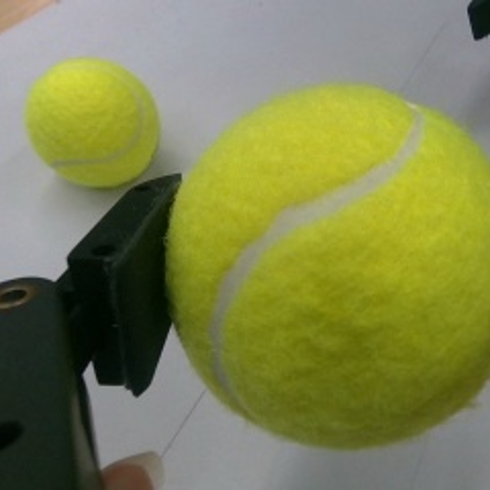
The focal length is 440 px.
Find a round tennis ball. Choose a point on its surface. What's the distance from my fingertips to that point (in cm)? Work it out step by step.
Where the fingertips would meet: pixel (323, 225), depth ≈ 10.8 cm
Round tennis ball: pixel (92, 119), depth ≈ 21.0 cm
Ahead = object depth - fingertip depth = 21.0 - 10.8 = 10.2 cm
Right of the fingertips ≈ -10.5 cm
Down from the fingertips ≈ -5.5 cm
Total distance = √(ahead² + right² + down²) = √(10.2² + (-10.5)² + (-5.5)²) = 15.6 cm
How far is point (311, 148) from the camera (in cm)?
7.0
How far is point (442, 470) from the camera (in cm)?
17.5
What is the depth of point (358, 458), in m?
0.177
